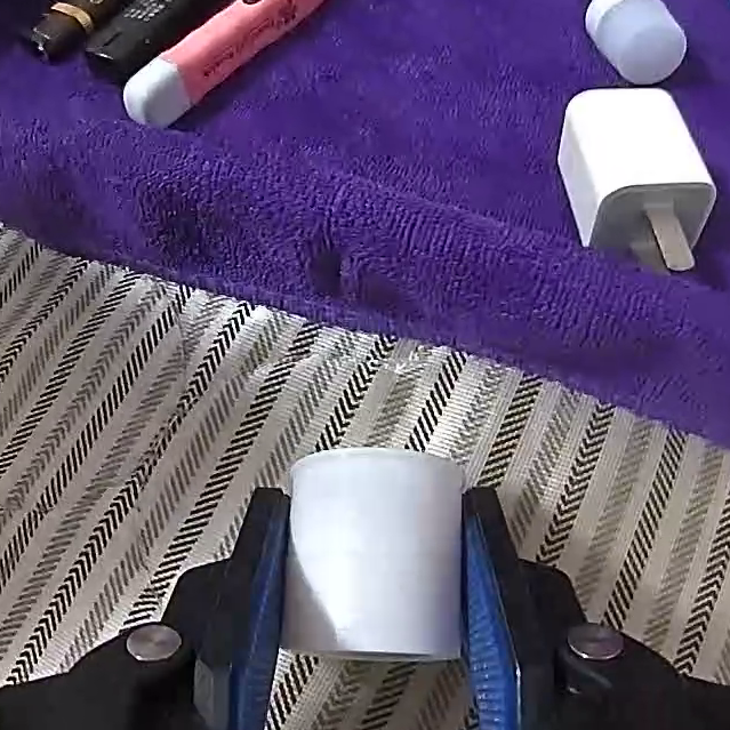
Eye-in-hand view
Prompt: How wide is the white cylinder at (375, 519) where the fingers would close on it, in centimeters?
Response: Best guess: 2.6 cm.

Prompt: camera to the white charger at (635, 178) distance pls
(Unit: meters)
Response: Around 0.126 m.

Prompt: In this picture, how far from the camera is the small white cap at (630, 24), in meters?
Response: Maybe 0.165 m.

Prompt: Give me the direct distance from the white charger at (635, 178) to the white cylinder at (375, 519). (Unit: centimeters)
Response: I get 8.0 cm.

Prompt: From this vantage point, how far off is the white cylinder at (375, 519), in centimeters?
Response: 9.9 cm or so.

